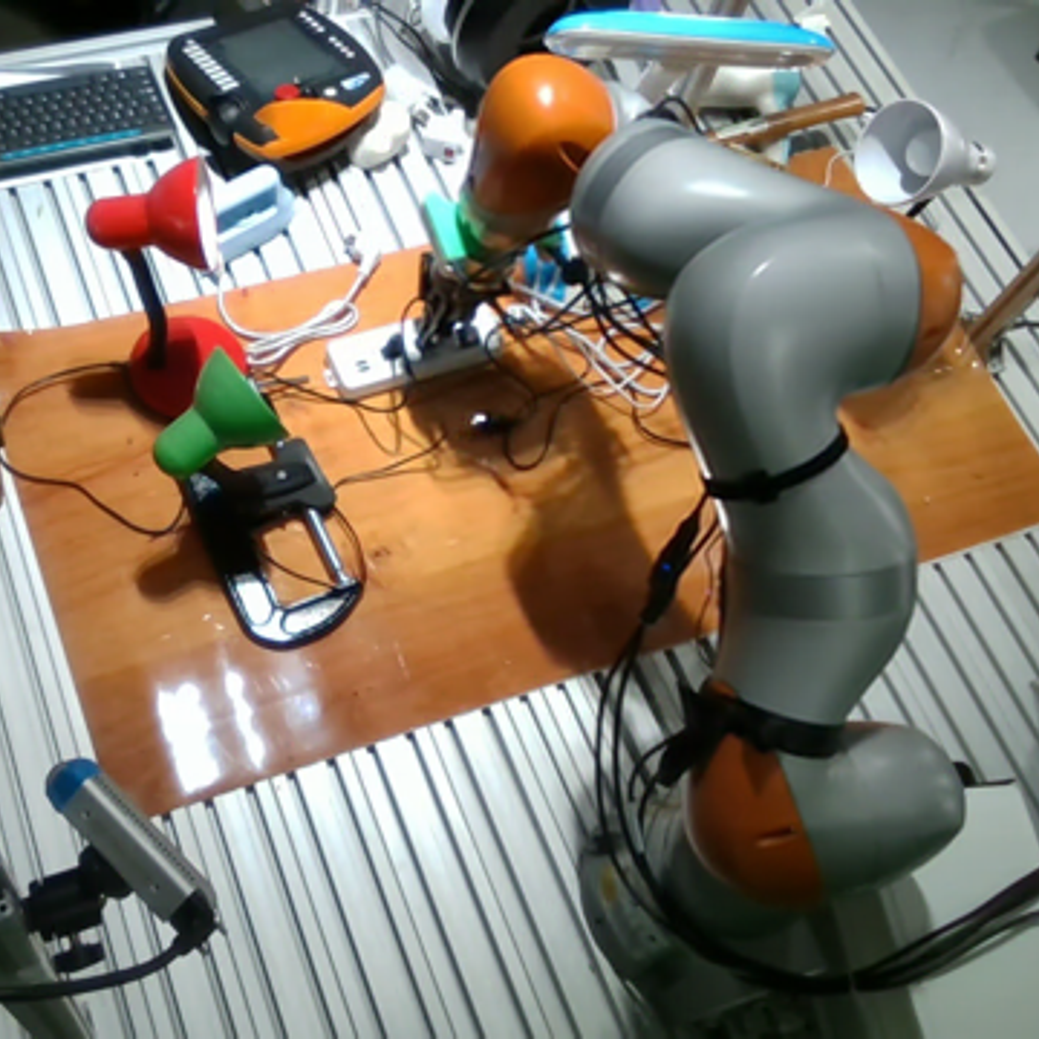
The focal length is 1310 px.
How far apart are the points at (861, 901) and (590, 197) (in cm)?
58.1
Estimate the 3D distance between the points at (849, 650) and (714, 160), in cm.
39.0
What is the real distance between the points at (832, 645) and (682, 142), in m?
0.410
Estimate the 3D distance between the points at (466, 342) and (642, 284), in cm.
41.6
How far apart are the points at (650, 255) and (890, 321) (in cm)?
20.9
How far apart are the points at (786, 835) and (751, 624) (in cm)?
15.3
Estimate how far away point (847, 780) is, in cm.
95.1
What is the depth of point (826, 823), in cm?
94.2
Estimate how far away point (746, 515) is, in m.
0.938
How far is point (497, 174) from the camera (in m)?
1.225
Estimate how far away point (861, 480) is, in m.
0.910
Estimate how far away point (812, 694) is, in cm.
93.4
